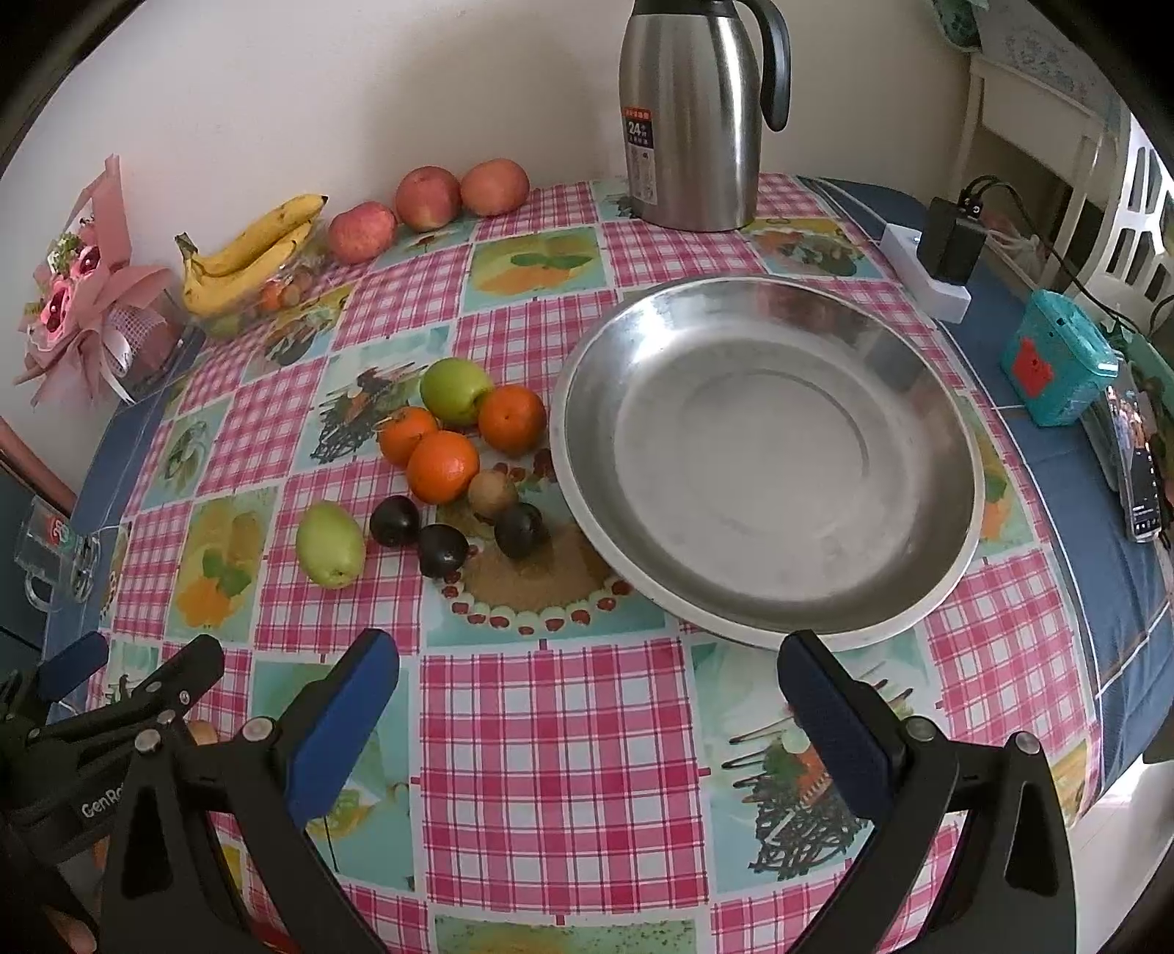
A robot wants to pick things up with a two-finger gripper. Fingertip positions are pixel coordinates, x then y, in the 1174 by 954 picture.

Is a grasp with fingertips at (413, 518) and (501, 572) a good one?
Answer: No

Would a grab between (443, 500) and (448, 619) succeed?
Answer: Yes

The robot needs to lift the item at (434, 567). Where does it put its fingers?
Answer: [[433, 592], [458, 522]]

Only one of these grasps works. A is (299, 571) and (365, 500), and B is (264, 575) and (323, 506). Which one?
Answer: A

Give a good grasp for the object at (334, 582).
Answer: [[311, 601], [371, 506]]

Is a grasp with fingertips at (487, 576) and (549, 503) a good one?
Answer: No

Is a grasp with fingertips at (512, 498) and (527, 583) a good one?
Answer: Yes

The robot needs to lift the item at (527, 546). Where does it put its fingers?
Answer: [[496, 506], [549, 573]]

